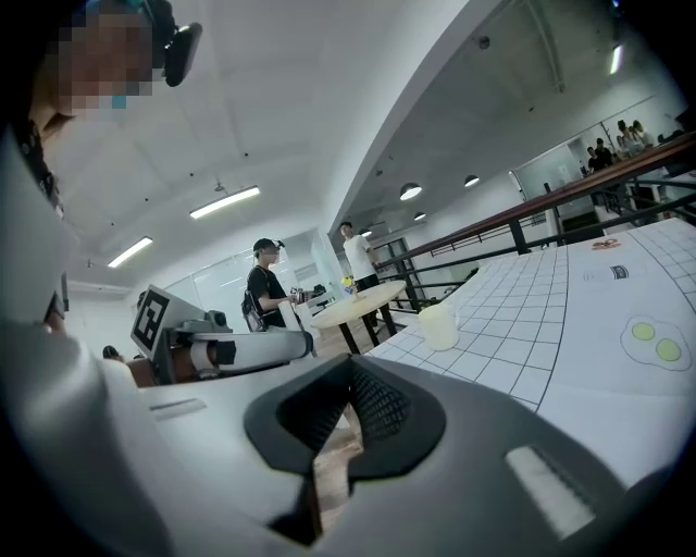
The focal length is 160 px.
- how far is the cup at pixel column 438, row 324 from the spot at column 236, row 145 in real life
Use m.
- 3.502 metres.
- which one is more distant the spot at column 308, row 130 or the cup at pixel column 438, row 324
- The spot at column 308, row 130.
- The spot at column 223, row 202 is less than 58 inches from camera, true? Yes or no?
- No.
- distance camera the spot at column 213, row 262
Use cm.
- 296.5 centimetres.
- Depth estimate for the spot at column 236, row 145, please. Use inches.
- 77.8 inches.
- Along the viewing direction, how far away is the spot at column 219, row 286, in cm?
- 299.3 centimetres.
